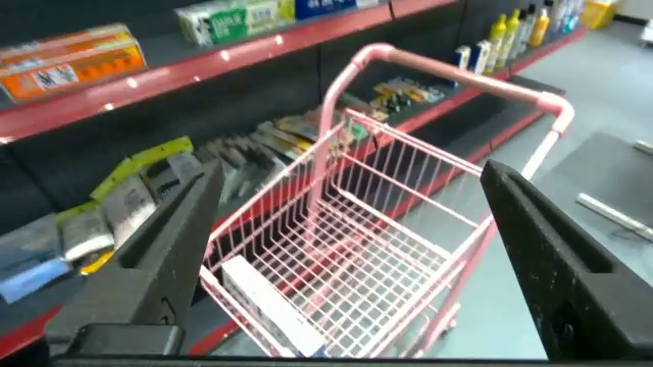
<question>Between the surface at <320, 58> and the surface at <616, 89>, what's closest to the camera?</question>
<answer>The surface at <320, 58>.</answer>
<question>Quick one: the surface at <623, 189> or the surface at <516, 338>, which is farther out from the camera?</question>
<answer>The surface at <623, 189>.</answer>
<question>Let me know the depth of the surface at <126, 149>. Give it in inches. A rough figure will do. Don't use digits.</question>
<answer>Thirty-seven inches.</answer>
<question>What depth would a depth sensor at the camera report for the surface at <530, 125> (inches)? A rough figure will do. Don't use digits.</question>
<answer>Seventy-nine inches.</answer>
